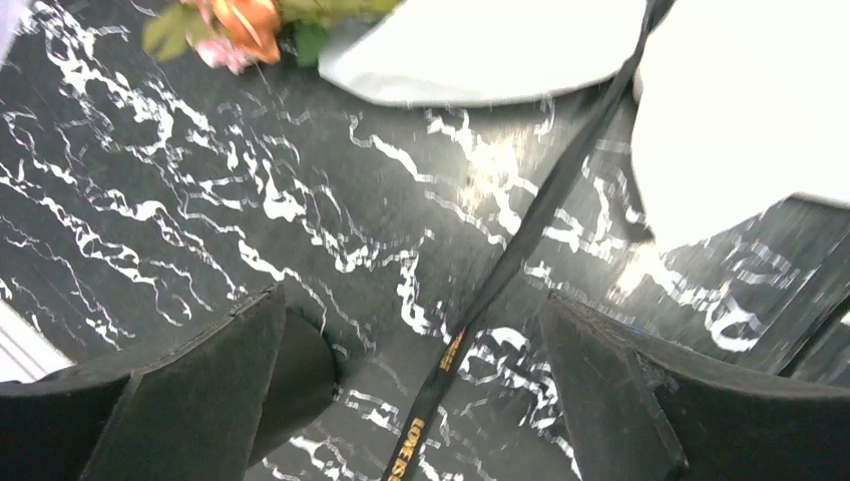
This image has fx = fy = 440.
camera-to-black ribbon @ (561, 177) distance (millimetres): 321
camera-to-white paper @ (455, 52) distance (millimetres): 282
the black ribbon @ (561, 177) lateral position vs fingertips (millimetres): right 109
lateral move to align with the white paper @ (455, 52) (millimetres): right 27
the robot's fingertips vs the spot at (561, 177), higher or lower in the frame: lower
